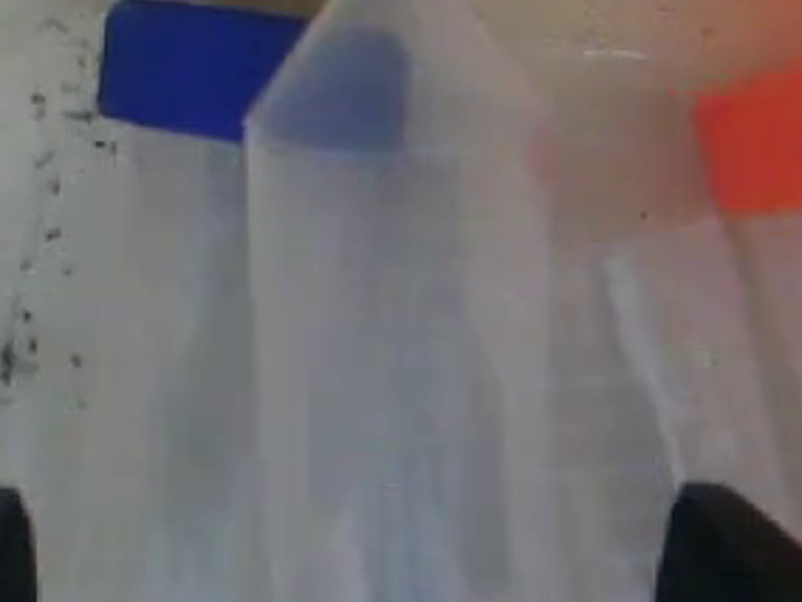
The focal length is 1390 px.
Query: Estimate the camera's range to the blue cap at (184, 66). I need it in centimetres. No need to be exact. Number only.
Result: 16
